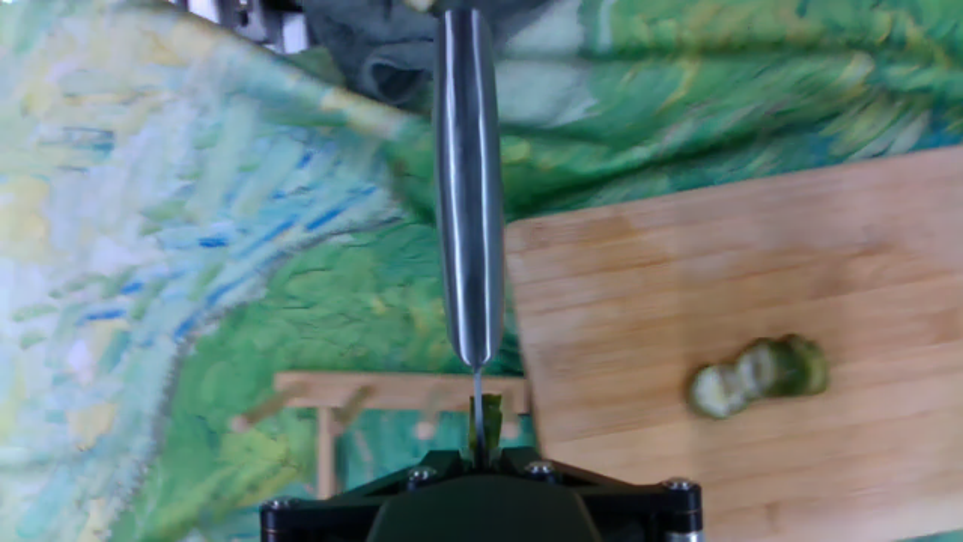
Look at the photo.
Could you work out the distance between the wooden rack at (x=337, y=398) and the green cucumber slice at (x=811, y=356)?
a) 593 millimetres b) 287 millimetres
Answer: b
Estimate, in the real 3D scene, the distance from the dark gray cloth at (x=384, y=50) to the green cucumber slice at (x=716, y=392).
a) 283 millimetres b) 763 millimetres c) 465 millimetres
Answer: a
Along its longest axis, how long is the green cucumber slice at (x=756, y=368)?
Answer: 32 millimetres
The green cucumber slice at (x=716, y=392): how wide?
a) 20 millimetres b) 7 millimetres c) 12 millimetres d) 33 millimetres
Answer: d
